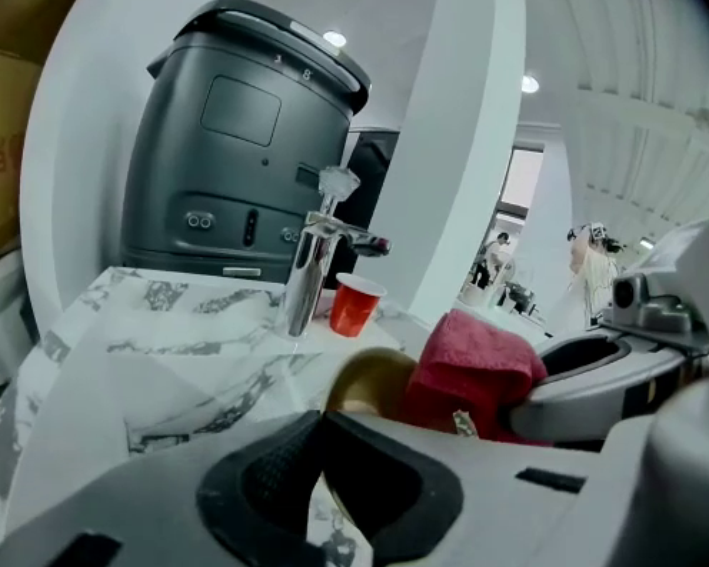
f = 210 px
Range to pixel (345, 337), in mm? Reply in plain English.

Approximately 304 mm.

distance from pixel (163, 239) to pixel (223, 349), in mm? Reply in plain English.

Estimated: 347 mm.

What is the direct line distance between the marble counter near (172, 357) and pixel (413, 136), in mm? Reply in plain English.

Around 694 mm, point to point.

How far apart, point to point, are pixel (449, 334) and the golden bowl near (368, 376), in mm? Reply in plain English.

Straight line: 83 mm.

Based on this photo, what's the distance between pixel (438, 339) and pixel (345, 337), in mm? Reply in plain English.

Just about 212 mm.

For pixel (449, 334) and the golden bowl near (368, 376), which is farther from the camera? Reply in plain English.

The golden bowl near (368, 376), I'd say.

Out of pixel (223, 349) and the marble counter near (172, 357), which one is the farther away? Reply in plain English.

Pixel (223, 349), I'd say.

